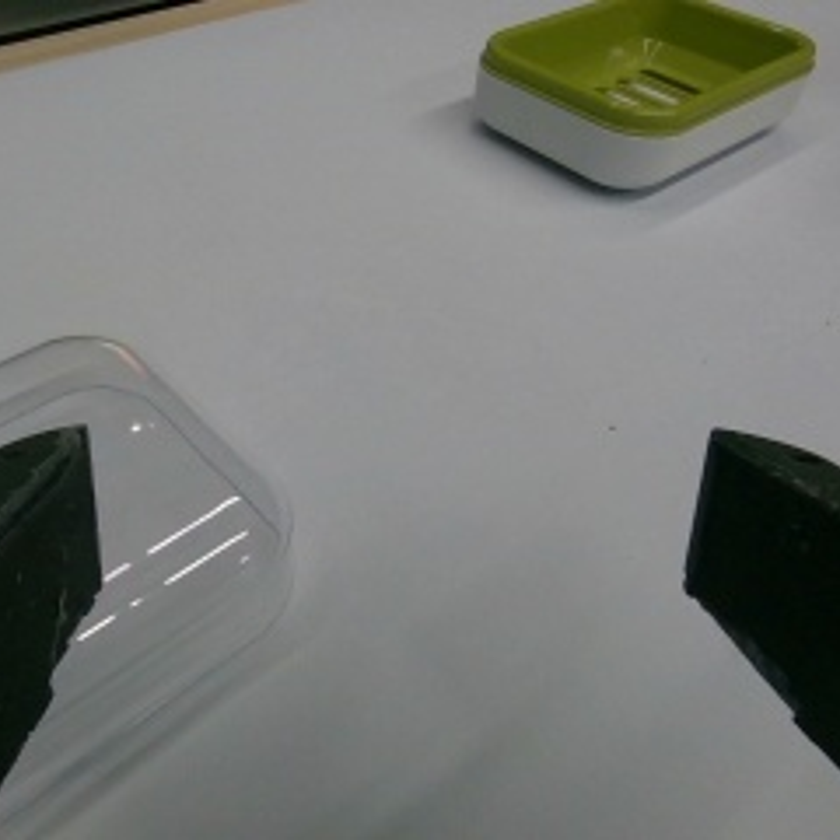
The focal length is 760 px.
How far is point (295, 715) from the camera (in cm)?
16.1
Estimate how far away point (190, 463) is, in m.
0.205
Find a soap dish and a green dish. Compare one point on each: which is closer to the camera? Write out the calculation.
Soap dish: at (659, 113), depth ≈ 27.3 cm
Green dish: at (645, 64), depth ≈ 36.0 cm
Comparison: 27.3 < 36.0
Answer: soap dish
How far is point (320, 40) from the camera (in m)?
0.399
